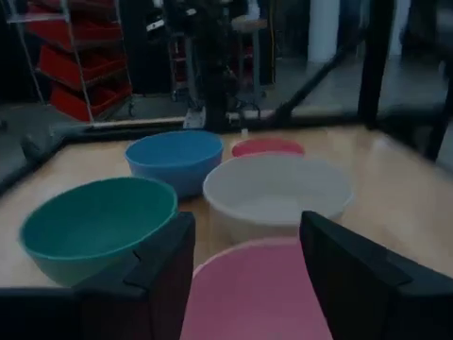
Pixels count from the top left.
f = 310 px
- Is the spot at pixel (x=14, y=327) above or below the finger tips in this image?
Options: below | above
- below
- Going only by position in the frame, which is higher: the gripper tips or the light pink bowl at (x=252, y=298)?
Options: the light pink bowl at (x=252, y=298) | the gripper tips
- the gripper tips
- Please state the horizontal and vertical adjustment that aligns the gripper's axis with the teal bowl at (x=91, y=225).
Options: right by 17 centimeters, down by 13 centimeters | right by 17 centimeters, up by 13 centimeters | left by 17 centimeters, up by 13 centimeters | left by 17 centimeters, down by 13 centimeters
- left by 17 centimeters, down by 13 centimeters
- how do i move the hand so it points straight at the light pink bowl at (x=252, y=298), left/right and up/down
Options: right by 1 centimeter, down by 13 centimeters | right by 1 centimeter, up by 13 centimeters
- right by 1 centimeter, down by 13 centimeters
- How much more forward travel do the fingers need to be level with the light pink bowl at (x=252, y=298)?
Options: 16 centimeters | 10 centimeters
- 10 centimeters
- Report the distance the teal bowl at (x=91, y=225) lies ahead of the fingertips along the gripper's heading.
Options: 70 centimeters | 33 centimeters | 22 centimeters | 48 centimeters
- 22 centimeters
